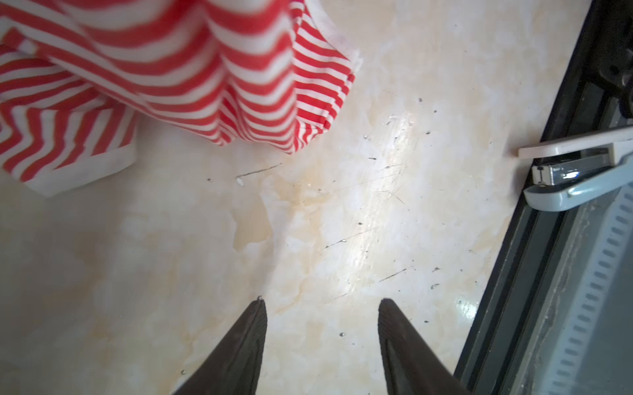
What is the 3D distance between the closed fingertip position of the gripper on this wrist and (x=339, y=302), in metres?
0.099

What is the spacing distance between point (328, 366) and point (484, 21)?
30.1 cm

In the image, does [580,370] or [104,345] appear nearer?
[104,345]

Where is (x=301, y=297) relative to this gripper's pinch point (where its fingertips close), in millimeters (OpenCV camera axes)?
(-13, 30, 85)

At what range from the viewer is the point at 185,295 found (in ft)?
0.546

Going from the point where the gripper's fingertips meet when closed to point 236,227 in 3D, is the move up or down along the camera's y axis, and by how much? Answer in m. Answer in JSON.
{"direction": "up", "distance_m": 0.025}

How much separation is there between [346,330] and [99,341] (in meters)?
0.184

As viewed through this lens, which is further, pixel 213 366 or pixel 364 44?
pixel 364 44

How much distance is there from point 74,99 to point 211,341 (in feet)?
0.581

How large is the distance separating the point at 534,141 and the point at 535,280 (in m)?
0.123

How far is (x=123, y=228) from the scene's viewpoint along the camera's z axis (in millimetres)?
157

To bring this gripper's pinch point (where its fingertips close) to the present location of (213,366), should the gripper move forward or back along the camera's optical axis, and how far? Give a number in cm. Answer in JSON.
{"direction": "back", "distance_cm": 3.3}

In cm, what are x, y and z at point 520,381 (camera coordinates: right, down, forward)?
(19.6, 17.3, 21.3)

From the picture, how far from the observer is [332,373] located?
18.9 centimetres

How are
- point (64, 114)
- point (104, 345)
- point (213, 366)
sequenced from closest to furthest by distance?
point (213, 366) < point (64, 114) < point (104, 345)

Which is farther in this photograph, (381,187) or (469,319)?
(469,319)

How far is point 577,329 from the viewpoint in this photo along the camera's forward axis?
0.219 meters

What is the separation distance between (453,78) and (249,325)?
21.7cm

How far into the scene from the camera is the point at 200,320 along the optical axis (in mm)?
169

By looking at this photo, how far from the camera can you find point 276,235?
0.172 metres

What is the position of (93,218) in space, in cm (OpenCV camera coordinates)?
(-15.6, 1.8, 15.4)

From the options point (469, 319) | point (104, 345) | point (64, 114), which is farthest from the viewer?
point (469, 319)

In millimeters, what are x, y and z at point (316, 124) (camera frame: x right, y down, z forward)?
(-1, -47, 166)

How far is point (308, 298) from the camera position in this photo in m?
0.180

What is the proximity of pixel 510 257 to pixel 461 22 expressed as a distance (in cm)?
19.8

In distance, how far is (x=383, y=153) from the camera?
18.0 cm

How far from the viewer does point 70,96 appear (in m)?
0.130
